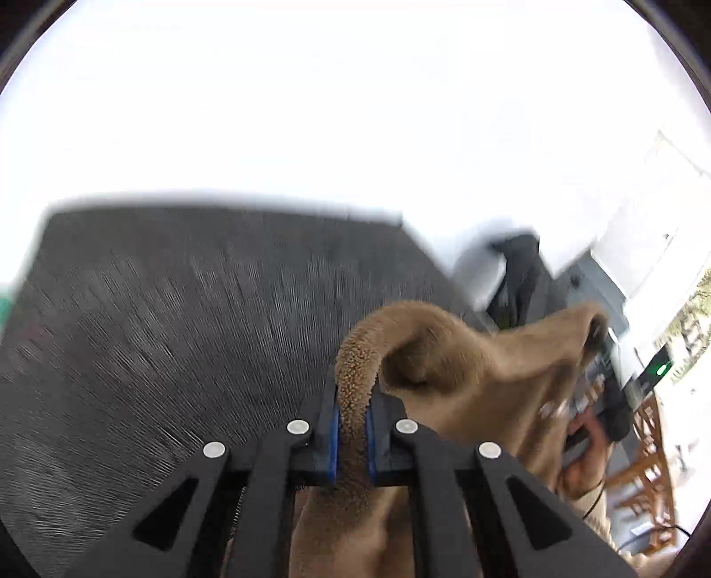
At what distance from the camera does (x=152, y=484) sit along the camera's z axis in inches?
5.28

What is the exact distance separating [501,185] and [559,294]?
1.514 feet

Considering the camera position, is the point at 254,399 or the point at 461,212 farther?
the point at 461,212

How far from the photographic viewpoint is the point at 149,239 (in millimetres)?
306

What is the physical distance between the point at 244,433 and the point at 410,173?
1.876ft

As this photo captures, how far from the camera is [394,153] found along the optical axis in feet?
1.622

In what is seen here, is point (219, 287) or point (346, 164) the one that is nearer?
point (219, 287)

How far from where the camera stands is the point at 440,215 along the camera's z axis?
0.689 m

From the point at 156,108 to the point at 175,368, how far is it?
371 millimetres

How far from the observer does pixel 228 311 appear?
0.946 feet

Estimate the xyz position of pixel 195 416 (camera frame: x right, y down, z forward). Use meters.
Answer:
(-0.134, 0.099, 0.194)

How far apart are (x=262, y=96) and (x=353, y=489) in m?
0.471

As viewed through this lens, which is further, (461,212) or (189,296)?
(461,212)

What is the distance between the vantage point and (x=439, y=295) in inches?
19.39

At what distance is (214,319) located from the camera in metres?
0.272

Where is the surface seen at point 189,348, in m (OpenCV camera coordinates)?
(-0.161, 0.046, 0.237)

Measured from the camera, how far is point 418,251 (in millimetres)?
592
